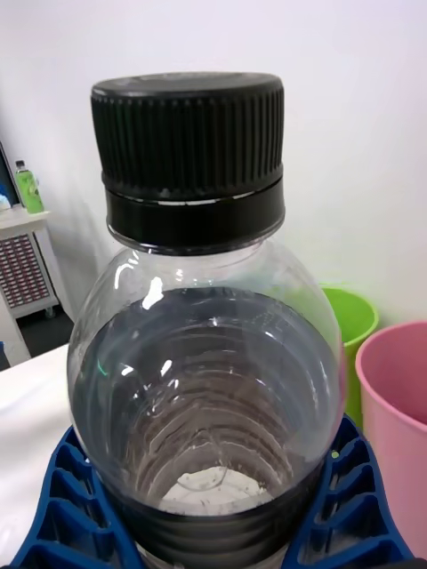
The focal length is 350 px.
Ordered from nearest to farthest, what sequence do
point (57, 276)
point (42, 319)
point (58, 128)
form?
point (58, 128) < point (57, 276) < point (42, 319)

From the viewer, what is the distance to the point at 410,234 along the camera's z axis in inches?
14.58

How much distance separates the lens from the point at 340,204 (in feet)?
1.41

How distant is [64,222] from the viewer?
1817 millimetres

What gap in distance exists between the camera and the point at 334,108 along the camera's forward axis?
15.41 inches

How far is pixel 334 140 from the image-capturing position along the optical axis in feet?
1.33

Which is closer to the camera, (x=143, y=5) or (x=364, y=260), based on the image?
(x=364, y=260)

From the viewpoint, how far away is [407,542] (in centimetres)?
28.7

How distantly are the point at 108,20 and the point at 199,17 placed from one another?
0.33m

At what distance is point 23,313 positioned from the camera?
10.320 ft

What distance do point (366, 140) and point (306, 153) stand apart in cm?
8.4

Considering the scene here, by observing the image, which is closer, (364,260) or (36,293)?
(364,260)

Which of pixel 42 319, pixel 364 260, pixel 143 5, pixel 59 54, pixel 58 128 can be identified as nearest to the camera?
pixel 364 260

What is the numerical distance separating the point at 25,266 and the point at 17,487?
9.623 ft

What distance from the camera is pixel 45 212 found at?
4.358ft

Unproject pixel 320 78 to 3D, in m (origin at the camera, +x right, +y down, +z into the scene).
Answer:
(0.126, -0.237, 0.392)

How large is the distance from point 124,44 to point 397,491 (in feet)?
2.77

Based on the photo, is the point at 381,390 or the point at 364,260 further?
the point at 364,260

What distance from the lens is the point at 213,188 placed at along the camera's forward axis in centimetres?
6.2

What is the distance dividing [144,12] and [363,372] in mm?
690

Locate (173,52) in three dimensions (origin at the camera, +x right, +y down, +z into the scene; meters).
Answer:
(-0.063, -0.401, 0.589)

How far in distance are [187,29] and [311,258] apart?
40.7cm

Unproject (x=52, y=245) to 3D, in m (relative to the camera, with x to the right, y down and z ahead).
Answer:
(-1.097, -0.288, 2.424)
